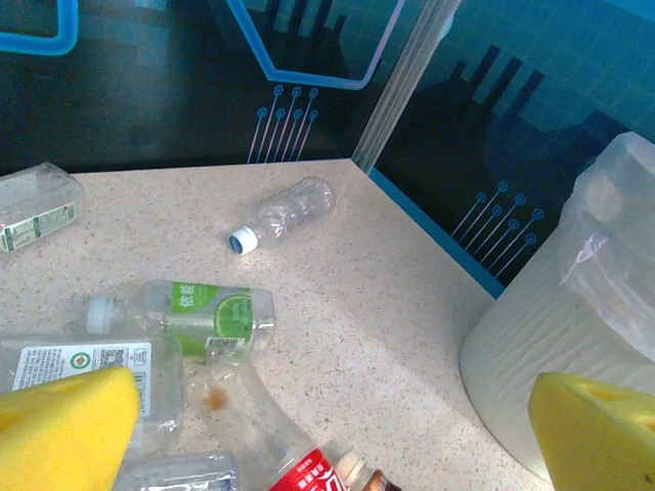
Question: Which of the red label at <312, 475> or the white label at <44, 363> would a wiper moving downward from the image's top border reach sooner? Return JSON.
Answer: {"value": "the white label"}

Question: If the image were mirrored left-to-right, which side would the red label at <312, 475> be on relative to the white label at <44, 363>, left or right? Return JSON.
Answer: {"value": "left"}

Question: In standard image coordinates, where y grows downward, which of the white label at <44, 363> or the red label at <312, 475> has the smaller y value? Return JSON.
Answer: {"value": "the white label"}

Question: In image coordinates where x increases rightward, what sign, positive or negative, does the horizontal displacement from the white label at <44, 363> to the red label at <312, 475> have? Return JSON.
Answer: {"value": "positive"}

